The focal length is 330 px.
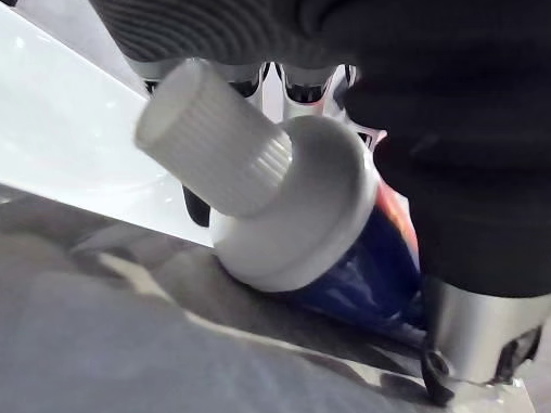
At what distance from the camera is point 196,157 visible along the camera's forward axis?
105mm

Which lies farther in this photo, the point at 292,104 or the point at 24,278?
the point at 292,104

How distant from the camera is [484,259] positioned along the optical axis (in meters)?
0.079

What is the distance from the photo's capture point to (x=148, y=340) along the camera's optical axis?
97mm

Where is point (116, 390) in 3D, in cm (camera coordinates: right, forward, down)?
(-3.8, 8.3, 4.4)

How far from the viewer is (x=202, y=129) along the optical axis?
0.101 metres

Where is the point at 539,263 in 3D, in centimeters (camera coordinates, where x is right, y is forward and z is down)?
(6.6, 7.5, 1.4)

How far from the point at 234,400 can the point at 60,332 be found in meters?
0.047

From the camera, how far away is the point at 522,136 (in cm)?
5.2

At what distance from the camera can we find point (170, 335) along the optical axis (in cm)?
10.2

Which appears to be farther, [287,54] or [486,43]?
[287,54]

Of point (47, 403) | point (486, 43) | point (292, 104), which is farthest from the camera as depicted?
point (292, 104)

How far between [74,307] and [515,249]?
0.373 ft

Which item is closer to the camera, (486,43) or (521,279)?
(486,43)

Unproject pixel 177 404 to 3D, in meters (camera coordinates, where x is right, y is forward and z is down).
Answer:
(-0.025, 0.087, 0.051)

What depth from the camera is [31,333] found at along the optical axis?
8.3 cm

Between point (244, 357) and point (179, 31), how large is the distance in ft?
0.296

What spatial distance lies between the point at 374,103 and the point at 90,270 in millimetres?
95

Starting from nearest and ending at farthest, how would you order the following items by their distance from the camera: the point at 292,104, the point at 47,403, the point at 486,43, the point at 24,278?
the point at 486,43 < the point at 47,403 < the point at 24,278 < the point at 292,104

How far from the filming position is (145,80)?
0.353 feet

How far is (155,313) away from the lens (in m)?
0.105

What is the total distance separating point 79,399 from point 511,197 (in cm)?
10.0
